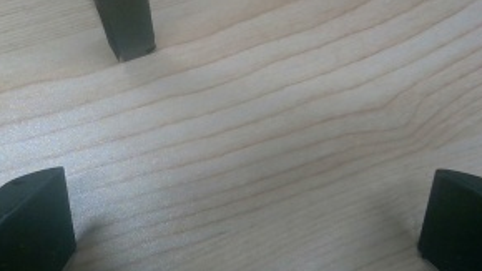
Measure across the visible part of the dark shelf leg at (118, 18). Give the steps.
Real span ≈ 1.6 cm
Edge pixels: (102, 21), (149, 13)
Span in the image = √((149 - 102)² + (21 - 13)²) = 48 px
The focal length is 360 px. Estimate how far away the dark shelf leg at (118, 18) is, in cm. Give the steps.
Depth = focal length · real span / span in the image = 360 · 1.6 / 48 = 12.0 cm
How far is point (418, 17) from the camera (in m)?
0.150
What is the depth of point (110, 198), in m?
0.115
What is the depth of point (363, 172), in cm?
12.0
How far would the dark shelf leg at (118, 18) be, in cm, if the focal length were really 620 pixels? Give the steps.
Depth = focal length · real span / span in the image = 620 · 1.6 / 48 = 20.7 cm
